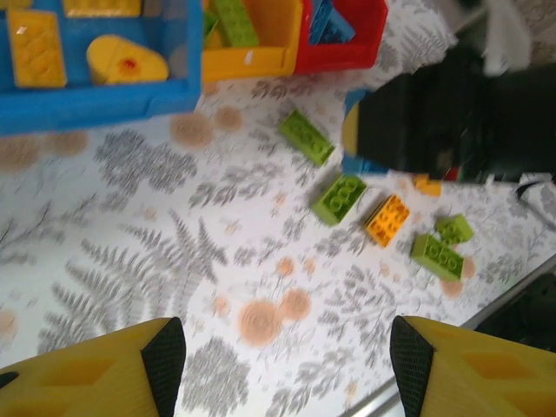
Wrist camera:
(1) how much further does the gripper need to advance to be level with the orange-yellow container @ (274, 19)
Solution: 34 centimeters along the approach axis.
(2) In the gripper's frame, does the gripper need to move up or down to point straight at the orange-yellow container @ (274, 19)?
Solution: It's up in the gripper's frame.
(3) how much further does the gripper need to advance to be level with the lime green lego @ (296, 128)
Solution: 31 centimeters along the approach axis.
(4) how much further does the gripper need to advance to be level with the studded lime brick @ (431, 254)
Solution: 26 centimeters along the approach axis.
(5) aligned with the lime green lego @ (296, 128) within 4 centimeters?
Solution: Yes
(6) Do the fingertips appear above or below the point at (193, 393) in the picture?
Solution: In the picture, the fingertips are above the point at (193, 393).
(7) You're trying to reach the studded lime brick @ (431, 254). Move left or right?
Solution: Confirmed: right.
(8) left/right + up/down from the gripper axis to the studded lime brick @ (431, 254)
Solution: Move 17 centimeters to the right and 15 centimeters down.
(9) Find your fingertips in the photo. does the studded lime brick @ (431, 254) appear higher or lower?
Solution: The studded lime brick @ (431, 254) is higher in the photo.
